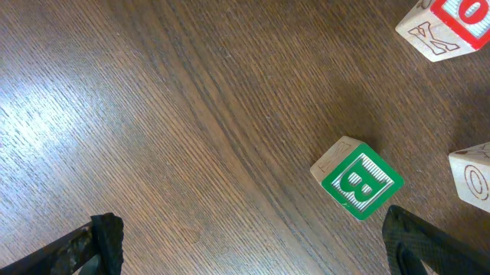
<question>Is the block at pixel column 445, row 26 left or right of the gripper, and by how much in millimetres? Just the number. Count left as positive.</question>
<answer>-94</answer>
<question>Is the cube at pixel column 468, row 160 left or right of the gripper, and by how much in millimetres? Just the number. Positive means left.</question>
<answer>-121</answer>
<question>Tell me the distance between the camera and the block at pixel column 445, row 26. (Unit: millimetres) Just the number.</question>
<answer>115</answer>
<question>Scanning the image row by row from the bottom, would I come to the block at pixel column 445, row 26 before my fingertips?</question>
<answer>no</answer>
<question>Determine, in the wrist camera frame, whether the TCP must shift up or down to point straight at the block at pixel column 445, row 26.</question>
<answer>up</answer>
